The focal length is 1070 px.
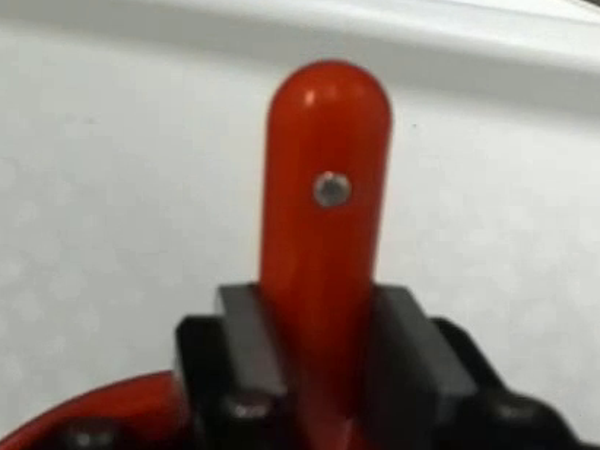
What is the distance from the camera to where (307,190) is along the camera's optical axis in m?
0.154

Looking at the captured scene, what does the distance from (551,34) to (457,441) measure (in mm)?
172

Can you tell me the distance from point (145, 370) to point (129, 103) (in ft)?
0.244

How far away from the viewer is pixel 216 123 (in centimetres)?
29.5

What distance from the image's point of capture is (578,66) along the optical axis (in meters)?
0.279

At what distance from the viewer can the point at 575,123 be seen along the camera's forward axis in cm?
29.6

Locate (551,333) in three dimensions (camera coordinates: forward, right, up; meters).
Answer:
(0.283, 0.061, -0.027)

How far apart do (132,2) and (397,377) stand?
16.2cm

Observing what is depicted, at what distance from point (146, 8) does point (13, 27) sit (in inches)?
1.71

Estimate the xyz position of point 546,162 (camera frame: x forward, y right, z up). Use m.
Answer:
(0.296, 0.063, 0.016)

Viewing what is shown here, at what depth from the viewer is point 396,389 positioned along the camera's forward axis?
0.149 meters

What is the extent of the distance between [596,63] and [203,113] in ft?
0.325

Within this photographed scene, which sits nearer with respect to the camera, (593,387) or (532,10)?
(593,387)

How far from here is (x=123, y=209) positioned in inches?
11.32

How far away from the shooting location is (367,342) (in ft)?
0.538

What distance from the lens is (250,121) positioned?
29.5 cm

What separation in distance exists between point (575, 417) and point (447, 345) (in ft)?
0.454

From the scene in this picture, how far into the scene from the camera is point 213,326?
15.7 cm

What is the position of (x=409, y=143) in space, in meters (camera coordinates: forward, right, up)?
(0.295, 0.028, 0.022)
